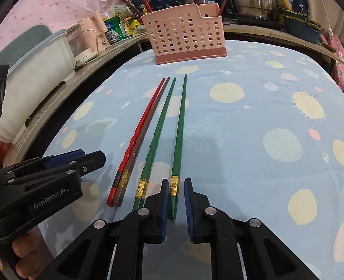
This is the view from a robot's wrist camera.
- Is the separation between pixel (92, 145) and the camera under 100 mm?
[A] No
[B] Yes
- [A]
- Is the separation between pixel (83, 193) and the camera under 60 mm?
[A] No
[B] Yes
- [A]
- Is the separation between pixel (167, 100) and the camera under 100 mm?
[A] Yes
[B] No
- [B]
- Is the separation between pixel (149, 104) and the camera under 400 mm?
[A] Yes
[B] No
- [A]
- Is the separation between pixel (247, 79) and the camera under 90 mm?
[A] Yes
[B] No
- [B]
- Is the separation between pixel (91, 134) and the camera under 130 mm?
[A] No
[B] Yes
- [A]
